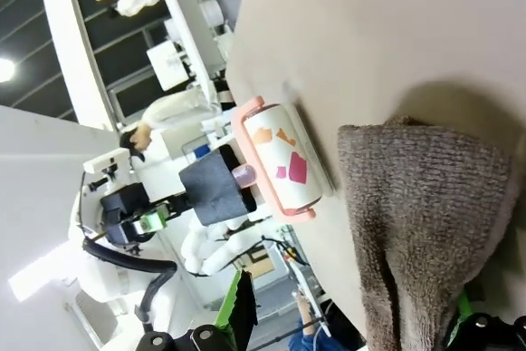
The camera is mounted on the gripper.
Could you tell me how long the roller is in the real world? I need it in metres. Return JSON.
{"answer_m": 0.134}
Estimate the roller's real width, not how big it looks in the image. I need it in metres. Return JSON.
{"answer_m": 0.065}
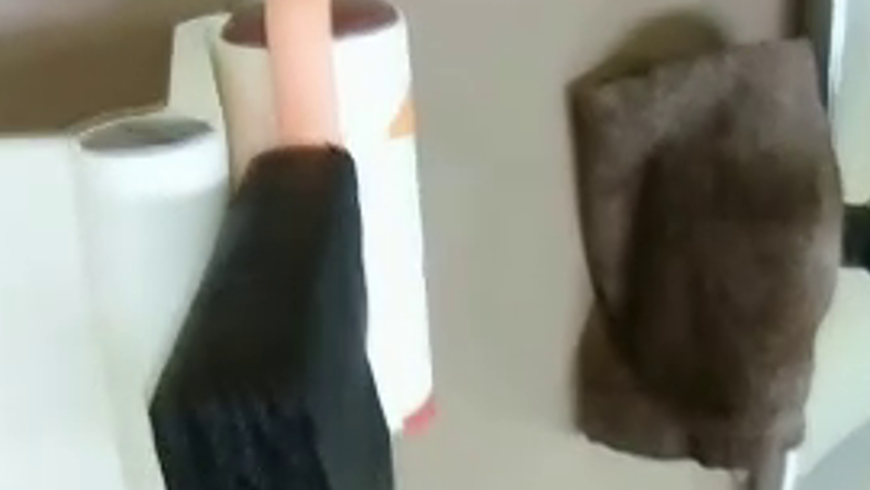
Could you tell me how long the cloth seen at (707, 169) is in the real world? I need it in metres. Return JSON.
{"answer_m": 0.150}
